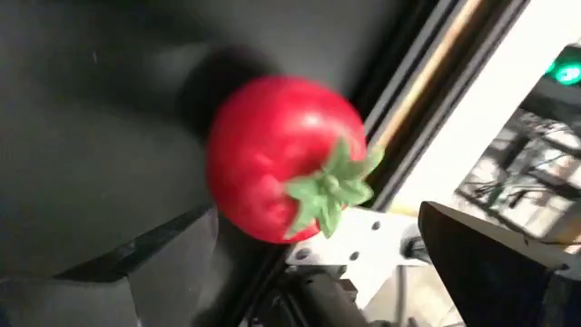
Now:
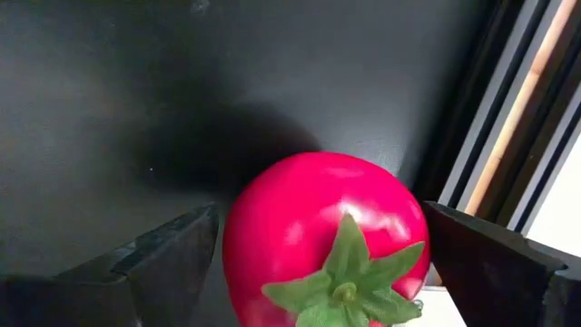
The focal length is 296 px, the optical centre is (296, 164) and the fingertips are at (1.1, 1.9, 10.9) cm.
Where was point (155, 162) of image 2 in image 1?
[102, 51]
